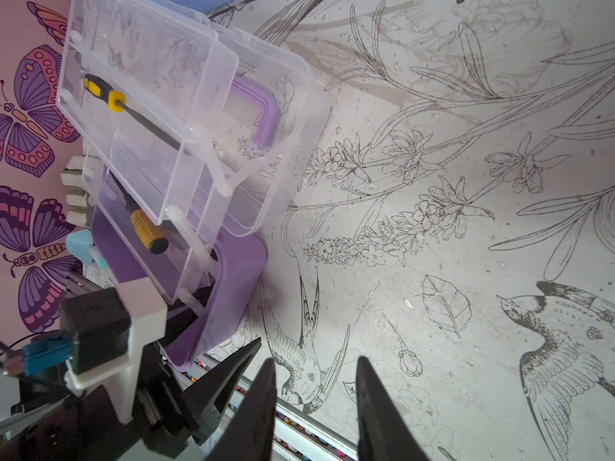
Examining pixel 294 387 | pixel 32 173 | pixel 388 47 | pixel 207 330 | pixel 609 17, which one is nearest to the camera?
pixel 609 17

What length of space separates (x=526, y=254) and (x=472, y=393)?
109 mm

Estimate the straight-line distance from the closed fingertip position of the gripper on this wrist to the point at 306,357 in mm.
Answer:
207

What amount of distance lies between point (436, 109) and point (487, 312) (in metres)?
0.15

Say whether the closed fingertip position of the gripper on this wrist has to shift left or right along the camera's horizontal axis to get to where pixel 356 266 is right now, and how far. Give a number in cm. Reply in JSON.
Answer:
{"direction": "right", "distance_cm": 4.4}

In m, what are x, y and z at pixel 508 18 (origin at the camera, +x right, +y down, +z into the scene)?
(0.143, -0.141, 0.177)

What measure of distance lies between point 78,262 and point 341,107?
0.78 metres

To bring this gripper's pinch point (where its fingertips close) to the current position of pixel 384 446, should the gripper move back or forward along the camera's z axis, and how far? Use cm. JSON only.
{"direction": "back", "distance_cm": 3.5}

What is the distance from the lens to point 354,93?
0.24 meters

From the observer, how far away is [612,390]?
0.16 meters

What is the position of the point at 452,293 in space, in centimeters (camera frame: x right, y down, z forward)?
(11.7, 4.7, 20.7)

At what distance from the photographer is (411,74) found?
0.699 ft

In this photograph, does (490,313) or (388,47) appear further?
(388,47)

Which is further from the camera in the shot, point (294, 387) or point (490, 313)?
point (294, 387)

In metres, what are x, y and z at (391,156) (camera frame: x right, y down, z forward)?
(0.074, -0.061, 0.226)

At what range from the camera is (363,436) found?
3.22 inches

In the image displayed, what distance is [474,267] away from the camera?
7.75 inches

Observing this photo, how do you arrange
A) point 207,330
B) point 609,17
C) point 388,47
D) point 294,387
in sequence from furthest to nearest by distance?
point 294,387, point 207,330, point 388,47, point 609,17

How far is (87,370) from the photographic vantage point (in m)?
0.17

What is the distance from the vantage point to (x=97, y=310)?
0.16 metres

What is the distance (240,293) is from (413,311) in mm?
182

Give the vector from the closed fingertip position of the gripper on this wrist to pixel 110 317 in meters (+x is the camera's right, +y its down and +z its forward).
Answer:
(-0.120, -0.001, 0.062)

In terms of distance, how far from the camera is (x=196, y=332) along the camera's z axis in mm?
278

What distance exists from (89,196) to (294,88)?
525mm

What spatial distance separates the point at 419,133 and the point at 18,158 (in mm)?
795

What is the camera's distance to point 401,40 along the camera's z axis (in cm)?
21.6
